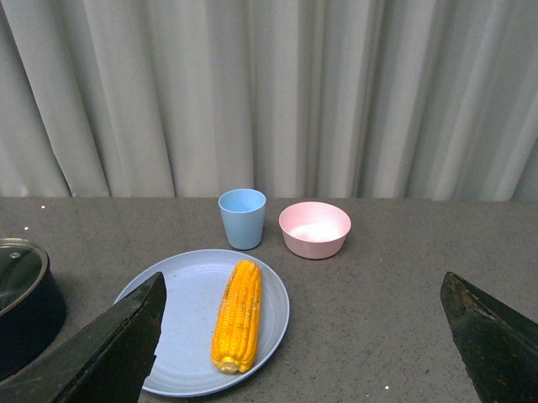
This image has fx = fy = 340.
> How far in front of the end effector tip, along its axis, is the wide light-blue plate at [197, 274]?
I'd say 30.7 cm.
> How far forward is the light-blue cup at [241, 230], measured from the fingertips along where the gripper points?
Around 37.0 cm forward.
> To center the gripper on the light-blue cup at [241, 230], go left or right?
That's left.
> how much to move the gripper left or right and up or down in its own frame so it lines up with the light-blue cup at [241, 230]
The in-plane displacement from the gripper axis to the light-blue cup at [241, 230] amounts to 5.4 cm left and 23.4 cm down.
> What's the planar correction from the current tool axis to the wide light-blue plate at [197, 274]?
It's 11.8 cm left and 27.2 cm down in the gripper's frame.
